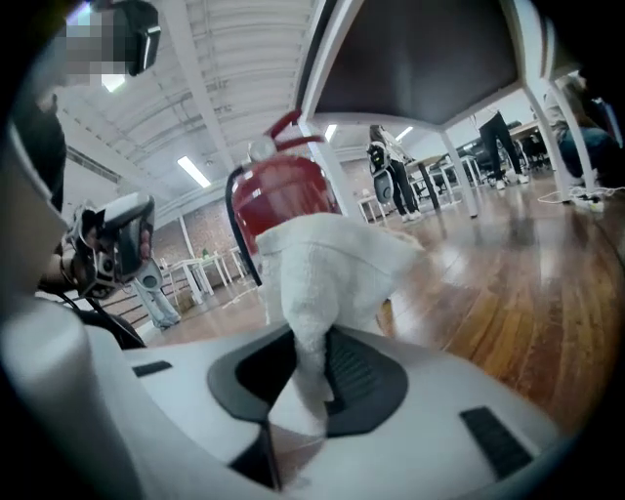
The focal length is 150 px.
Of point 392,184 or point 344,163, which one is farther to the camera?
point 344,163

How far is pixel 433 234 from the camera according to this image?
93.9cm

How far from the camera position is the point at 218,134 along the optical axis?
2132 mm

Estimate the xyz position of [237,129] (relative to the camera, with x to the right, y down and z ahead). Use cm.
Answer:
(-164.1, -259.4, 250.7)

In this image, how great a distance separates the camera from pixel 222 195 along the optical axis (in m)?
3.979

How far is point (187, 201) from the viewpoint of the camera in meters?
3.522

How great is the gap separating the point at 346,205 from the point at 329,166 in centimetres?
13.7

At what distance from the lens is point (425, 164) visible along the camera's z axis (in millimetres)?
1887

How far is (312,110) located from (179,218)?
5162mm

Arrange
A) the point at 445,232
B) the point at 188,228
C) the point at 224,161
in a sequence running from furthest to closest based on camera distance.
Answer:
the point at 188,228 → the point at 224,161 → the point at 445,232

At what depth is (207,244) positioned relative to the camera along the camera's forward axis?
12.492ft

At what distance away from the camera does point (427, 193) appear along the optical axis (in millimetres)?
5166

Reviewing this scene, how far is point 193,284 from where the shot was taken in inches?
86.46

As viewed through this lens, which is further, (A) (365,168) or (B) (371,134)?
(A) (365,168)

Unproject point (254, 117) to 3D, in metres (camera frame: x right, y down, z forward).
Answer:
(-1.232, -2.748, 2.391)

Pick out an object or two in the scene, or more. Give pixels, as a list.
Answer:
- fire extinguisher (278, 195)
- cloth (326, 278)

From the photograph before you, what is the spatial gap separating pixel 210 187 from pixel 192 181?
55.5 centimetres

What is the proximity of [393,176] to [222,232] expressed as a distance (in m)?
4.414
